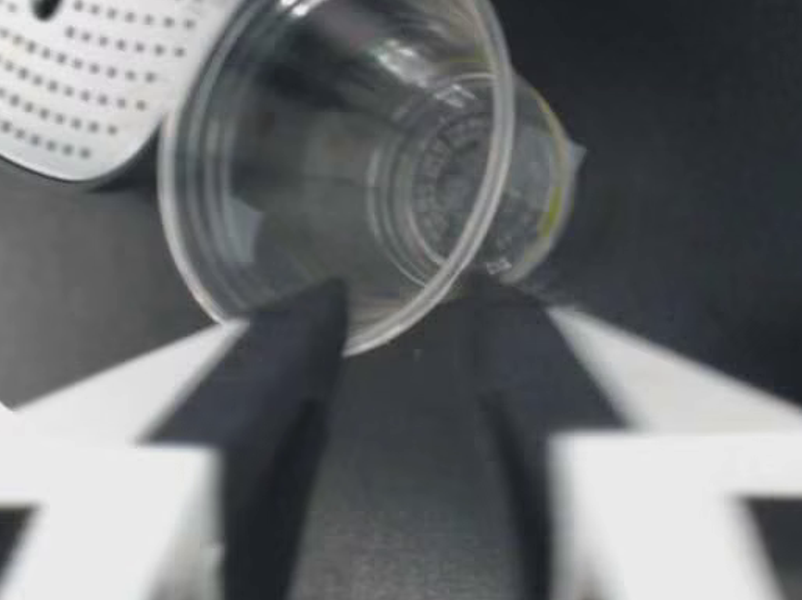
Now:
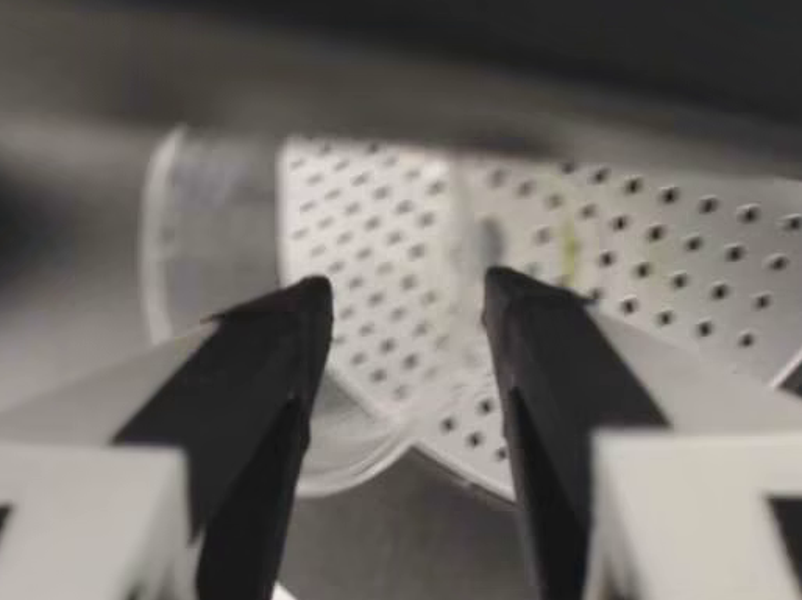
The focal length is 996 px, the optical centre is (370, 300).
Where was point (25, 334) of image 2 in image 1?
out of view
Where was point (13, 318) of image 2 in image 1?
out of view
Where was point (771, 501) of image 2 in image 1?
on the gripper
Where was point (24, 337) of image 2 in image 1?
out of view
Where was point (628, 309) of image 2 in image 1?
[128, 20]
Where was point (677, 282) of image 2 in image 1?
out of view
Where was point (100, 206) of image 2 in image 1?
out of view
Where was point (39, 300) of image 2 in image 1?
out of view
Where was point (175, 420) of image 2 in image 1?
on the gripper
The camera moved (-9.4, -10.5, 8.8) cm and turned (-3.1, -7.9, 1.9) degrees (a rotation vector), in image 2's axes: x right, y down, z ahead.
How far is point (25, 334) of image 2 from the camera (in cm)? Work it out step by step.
Same point in image 1: out of view, so can't triangulate
Estimated depth ~ 48.1 cm
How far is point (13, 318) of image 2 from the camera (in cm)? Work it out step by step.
Same point in image 1: out of view, so can't triangulate
Estimated depth ~ 49.0 cm
